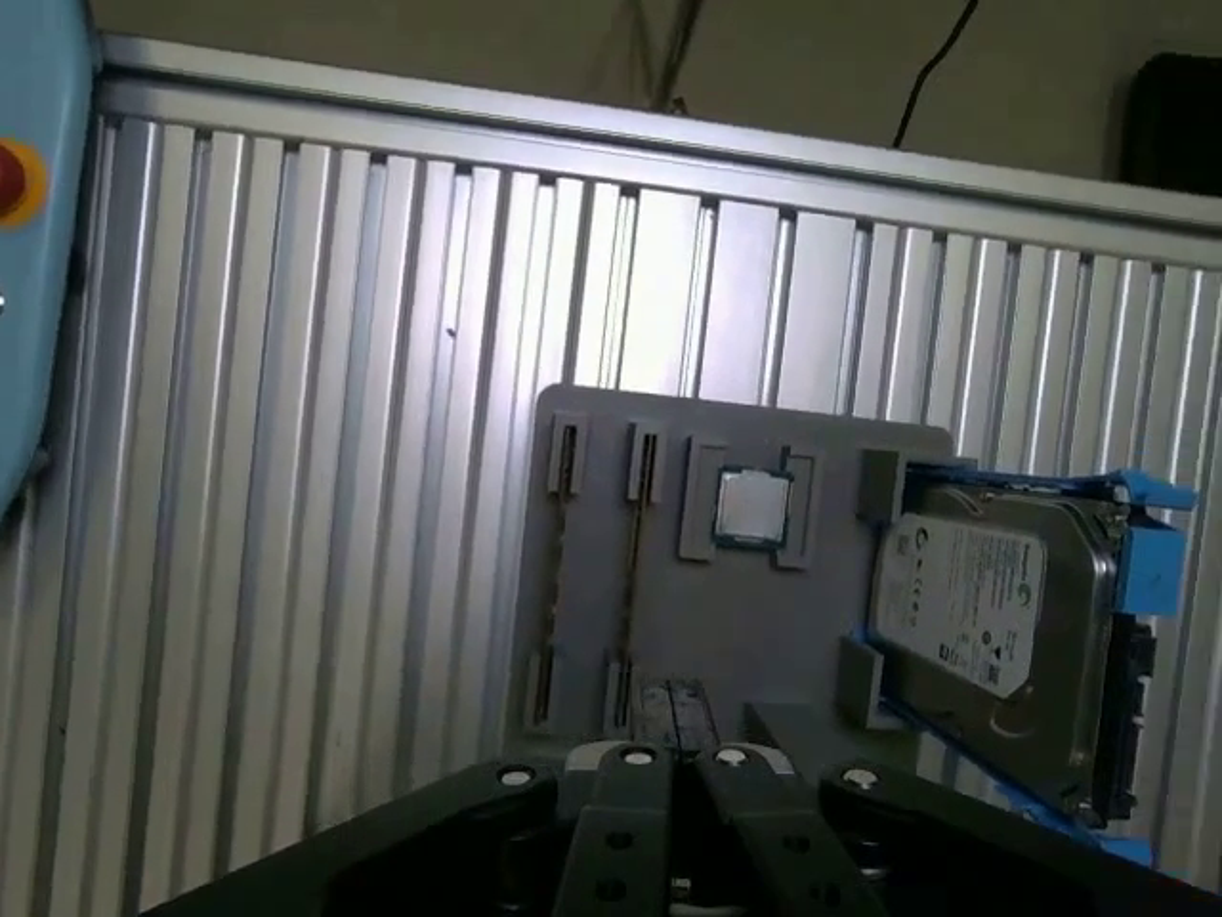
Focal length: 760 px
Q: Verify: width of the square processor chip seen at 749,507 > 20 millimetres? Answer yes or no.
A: yes
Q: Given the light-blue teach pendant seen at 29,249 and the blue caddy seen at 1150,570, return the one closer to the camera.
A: the blue caddy
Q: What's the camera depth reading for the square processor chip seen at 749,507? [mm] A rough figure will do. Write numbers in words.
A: three hundred fifty-one millimetres
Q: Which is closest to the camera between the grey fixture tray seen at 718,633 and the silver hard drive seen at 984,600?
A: the silver hard drive
